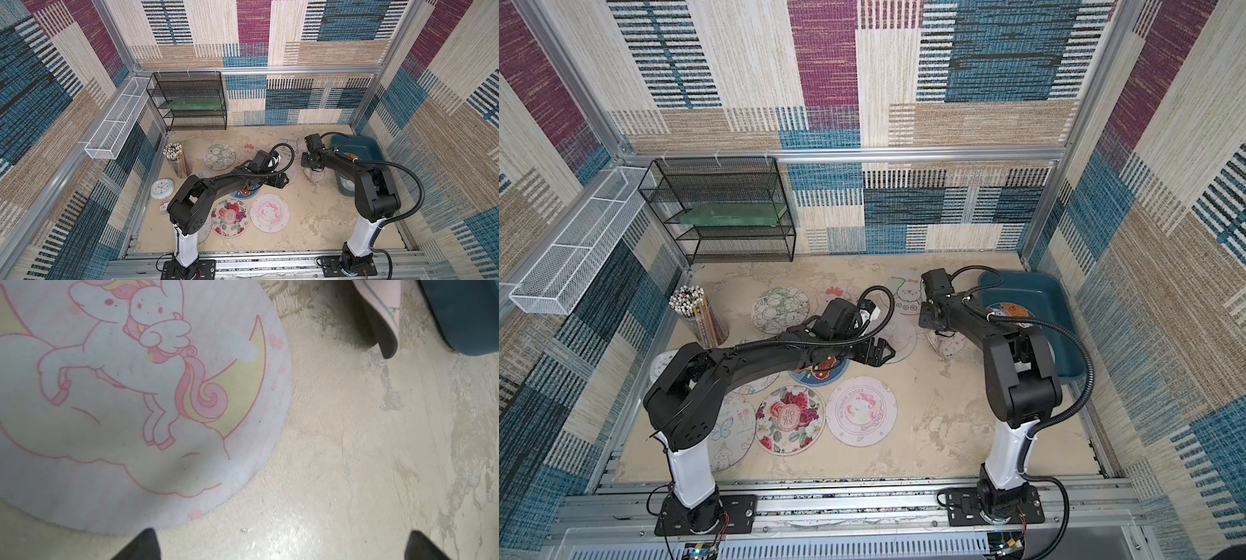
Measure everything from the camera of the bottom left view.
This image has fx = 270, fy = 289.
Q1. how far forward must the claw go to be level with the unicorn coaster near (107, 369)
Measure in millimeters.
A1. 69

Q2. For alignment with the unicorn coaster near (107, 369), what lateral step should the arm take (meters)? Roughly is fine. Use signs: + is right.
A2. -0.10

